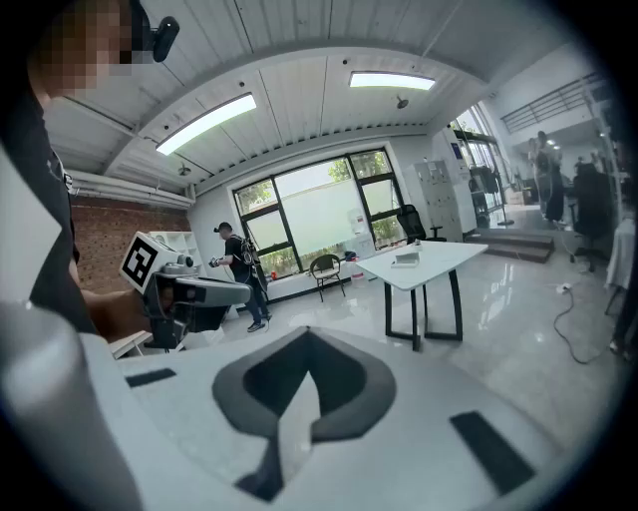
Query: Now determine: the point at (365, 121) or the point at (237, 122), which is farther from the camera?
Result: the point at (365, 121)
Query: Now determine: the point at (251, 333) or the point at (208, 176), which is farther from the camera?
Result: the point at (208, 176)
Query: Now determine: the point at (429, 194) or the point at (236, 133), which is farther from the camera?
Result: the point at (429, 194)
Query: What's the camera depth reading for the point at (206, 260)? A rough figure will do.
Result: around 2.8 meters
Query: Based on this photo, what's the distance between the point at (206, 260) and the point at (365, 121)? A rough figure will do.
Result: around 4.2 meters
